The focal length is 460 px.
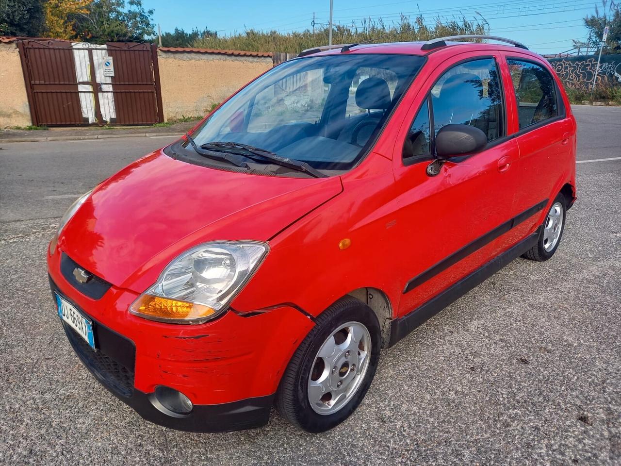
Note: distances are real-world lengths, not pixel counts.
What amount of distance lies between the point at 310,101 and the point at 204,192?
1.03 meters

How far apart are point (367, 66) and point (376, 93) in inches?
10.3

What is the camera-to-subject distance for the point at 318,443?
6.66 feet

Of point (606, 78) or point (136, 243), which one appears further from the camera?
point (606, 78)

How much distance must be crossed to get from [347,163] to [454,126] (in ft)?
2.01

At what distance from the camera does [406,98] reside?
90.6 inches

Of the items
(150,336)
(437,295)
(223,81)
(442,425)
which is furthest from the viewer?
(223,81)

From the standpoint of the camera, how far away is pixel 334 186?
6.43ft

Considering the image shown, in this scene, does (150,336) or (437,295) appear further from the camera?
(437,295)

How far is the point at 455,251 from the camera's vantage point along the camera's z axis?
8.52 feet

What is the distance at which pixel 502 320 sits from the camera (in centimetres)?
305

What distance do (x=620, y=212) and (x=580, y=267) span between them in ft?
7.06

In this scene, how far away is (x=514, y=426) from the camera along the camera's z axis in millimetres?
2127

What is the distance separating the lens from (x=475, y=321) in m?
3.03

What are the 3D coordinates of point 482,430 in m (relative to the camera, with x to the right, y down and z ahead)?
(0.79, 0.91, 2.10)

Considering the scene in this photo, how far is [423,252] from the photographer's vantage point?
2342 millimetres

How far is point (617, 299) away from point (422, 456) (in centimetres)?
227

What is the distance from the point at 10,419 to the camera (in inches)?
83.4

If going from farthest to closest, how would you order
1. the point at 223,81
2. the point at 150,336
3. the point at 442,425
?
the point at 223,81 → the point at 442,425 → the point at 150,336

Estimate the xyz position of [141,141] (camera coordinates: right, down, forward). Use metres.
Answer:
(-4.03, -2.17, 10.90)

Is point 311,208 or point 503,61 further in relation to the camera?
point 503,61

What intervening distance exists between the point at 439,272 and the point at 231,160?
1.27m

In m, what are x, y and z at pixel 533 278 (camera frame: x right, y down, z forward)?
(1.78, 0.37, 3.66)
